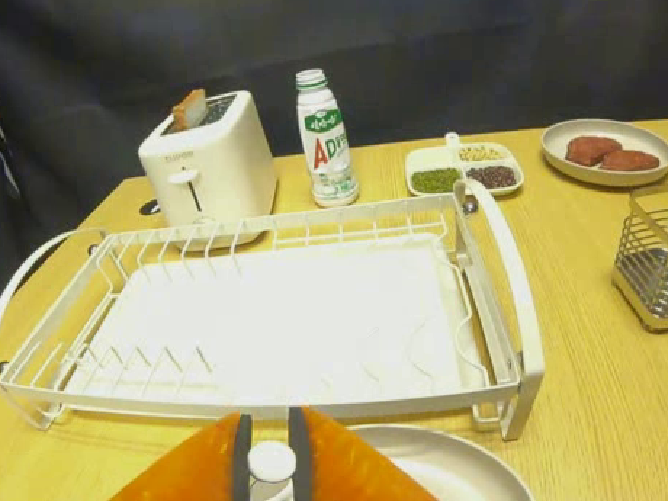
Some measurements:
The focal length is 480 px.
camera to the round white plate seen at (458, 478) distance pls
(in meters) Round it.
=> 0.25 meters
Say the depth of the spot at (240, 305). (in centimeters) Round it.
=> 47 centimeters
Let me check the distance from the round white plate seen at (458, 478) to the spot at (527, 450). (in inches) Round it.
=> 2 inches
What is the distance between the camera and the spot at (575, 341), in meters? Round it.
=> 0.33 meters
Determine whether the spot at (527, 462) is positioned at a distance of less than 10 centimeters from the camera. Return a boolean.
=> false
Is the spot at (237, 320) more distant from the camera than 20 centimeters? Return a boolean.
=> true
